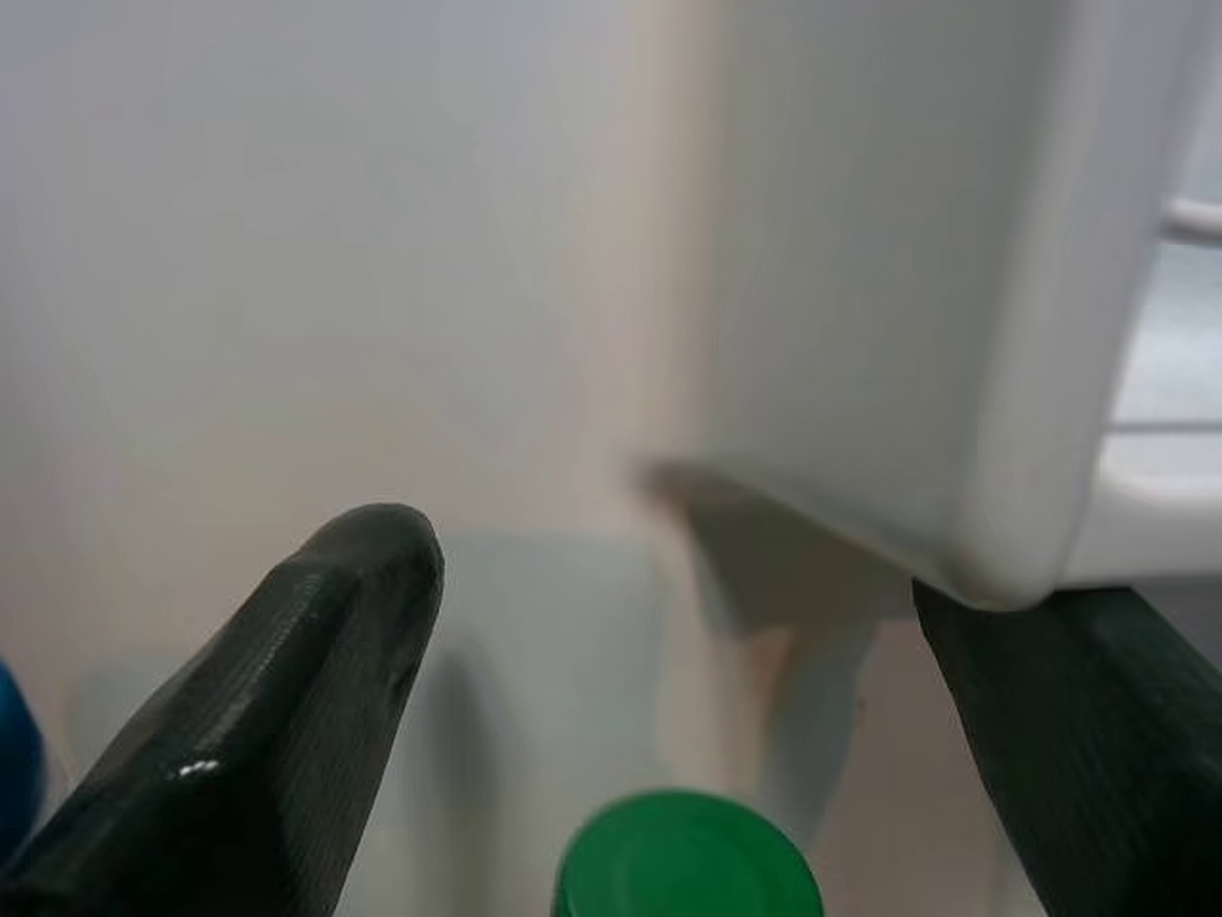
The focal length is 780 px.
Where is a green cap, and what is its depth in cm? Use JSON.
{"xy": [686, 858], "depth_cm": 8.8}
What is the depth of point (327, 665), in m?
0.067
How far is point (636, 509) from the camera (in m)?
0.129
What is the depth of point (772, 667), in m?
0.142
